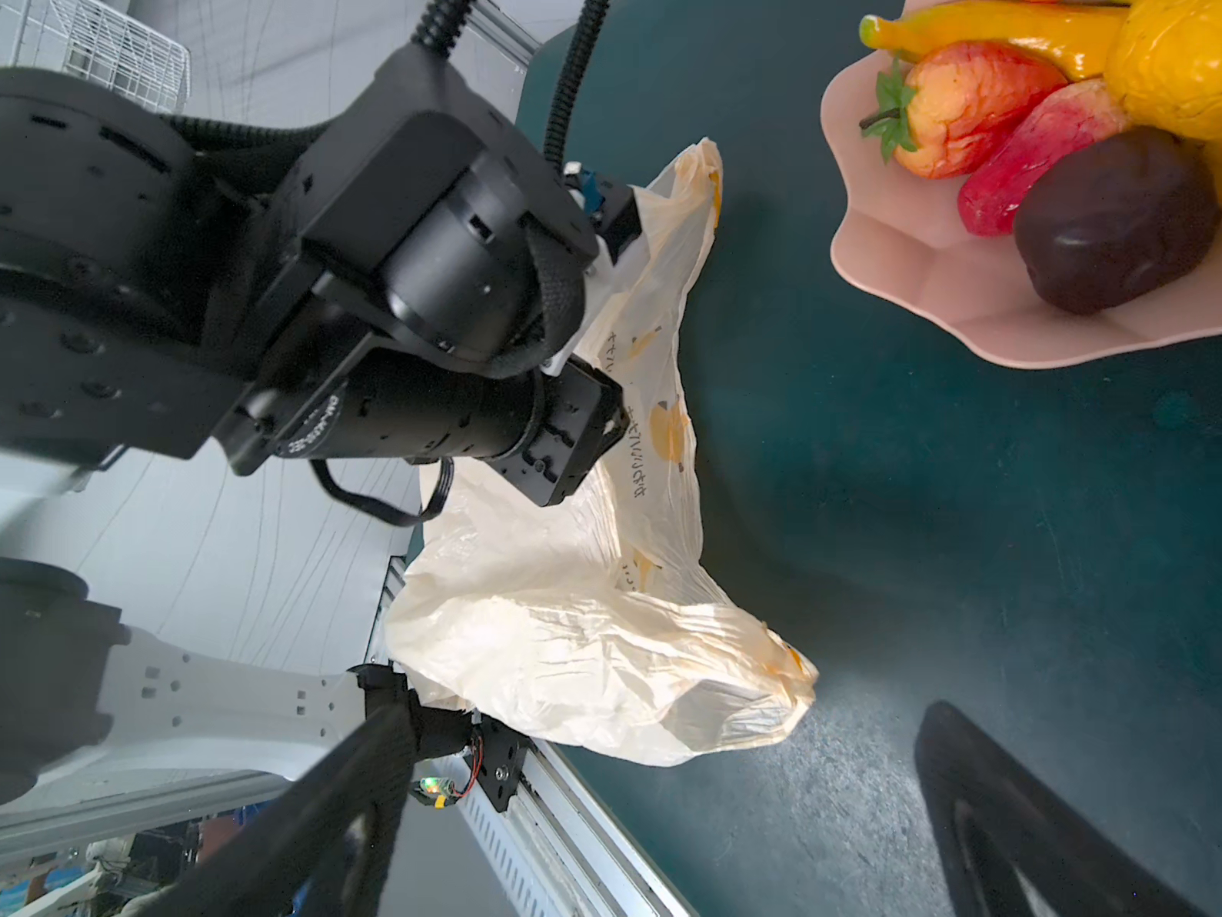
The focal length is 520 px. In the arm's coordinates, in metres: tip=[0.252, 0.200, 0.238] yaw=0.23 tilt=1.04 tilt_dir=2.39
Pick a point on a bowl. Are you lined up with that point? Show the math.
Bowl: at (932, 288)
Going straight down, the gripper lands at: (971, 670)
Gap right in the picture ≈ 0.026 m, after correcting for the viewing angle (in raw pixels, the point is left of the landing spot)
Gap up in the picture ≈ 0.162 m
Picture right, in the arm's axes = (cos(yaw), sin(yaw)) = (cos(0.23), sin(0.23)) = (0.974, 0.228)
Picture up, in the arm's axes = (-sin(yaw), cos(yaw)) = (-0.228, 0.974)
Move = gap right * picture right + gap up * picture up = 0.026 * (0.974, 0.228) + 0.162 * (-0.228, 0.974) = (-0.012, 0.164) m
New position = tip + move = (0.252, 0.200) + (-0.012, 0.164) = (0.240, 0.364) m
Distance to move = sqrt((-0.012)^2 + 0.164^2) = 0.164 m
Lined up (within 0.02 m)? 0.164 >= 0.02, so no
